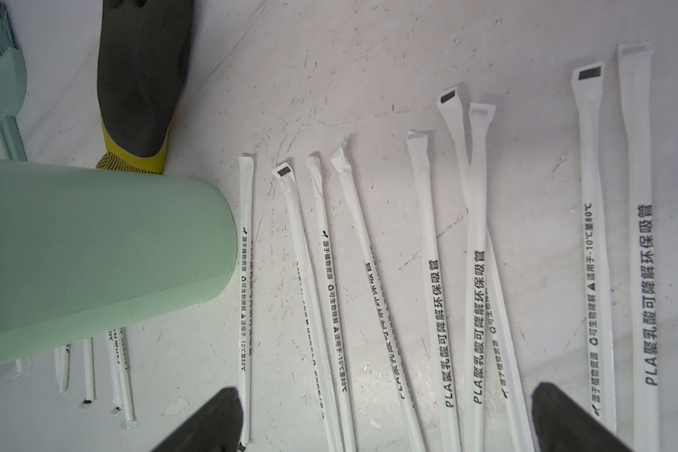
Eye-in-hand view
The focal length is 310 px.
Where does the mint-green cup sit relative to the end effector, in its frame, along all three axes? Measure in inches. 6.3 to the left, then 0.2 up, then 3.0 forward
